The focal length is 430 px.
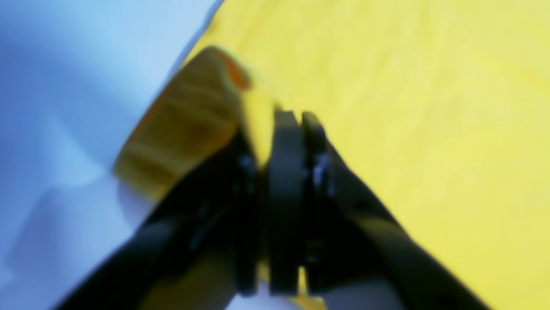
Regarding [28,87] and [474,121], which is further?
[474,121]

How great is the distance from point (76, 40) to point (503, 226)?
0.870 ft

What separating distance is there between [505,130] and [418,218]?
0.10 m

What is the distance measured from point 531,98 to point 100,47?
283 mm

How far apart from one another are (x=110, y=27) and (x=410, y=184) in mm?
187

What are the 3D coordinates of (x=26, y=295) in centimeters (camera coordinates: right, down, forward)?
(-9.9, 5.6, 17.2)

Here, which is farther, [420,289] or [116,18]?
[116,18]

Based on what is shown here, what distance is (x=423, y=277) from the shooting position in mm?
66

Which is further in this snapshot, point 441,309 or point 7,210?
point 7,210

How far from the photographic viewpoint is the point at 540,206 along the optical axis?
27.7 centimetres

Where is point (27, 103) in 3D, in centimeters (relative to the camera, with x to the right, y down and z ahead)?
(-11.4, -2.4, 19.8)

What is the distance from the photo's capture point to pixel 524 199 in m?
0.27

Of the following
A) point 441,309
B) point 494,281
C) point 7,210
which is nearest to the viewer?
point 441,309

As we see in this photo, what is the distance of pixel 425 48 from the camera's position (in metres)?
0.29

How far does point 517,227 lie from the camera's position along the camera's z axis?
26.7 centimetres

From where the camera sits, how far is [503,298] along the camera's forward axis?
250mm

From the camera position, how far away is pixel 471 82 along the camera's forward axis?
29.1 cm

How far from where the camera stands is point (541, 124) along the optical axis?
0.30 meters

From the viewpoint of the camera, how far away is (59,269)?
178mm

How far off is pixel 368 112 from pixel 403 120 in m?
0.02

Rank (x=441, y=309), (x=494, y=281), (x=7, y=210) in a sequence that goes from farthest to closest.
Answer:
(x=494, y=281)
(x=7, y=210)
(x=441, y=309)

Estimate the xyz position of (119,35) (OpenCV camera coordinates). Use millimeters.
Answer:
(-81, -62, 222)

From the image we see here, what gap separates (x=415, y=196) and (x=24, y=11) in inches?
9.06
